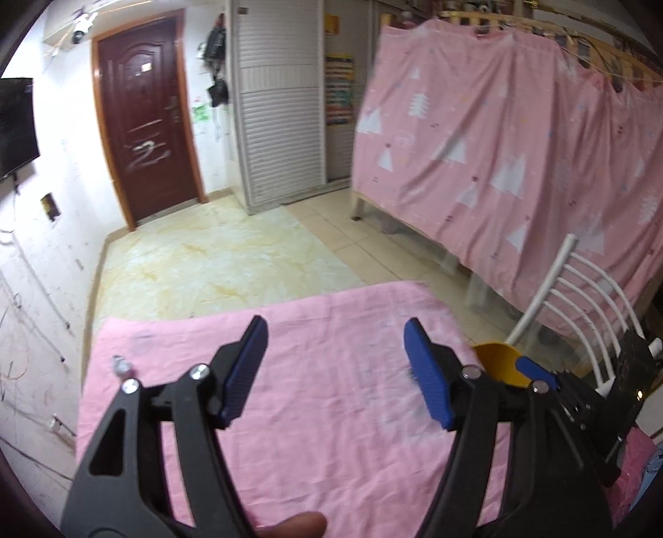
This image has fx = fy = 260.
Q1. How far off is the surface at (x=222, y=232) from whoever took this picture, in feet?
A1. 6.3

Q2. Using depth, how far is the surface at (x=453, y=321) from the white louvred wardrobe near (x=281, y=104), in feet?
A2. 6.5

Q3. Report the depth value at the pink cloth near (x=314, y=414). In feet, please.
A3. 0.8

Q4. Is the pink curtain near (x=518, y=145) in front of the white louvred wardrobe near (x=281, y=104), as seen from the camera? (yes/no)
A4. yes

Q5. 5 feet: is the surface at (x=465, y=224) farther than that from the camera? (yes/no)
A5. no

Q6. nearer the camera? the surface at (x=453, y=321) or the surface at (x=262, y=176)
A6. surface at (x=453, y=321)

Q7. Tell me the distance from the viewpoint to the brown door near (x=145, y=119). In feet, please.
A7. 5.1

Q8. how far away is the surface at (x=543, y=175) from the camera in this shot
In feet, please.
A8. 2.7

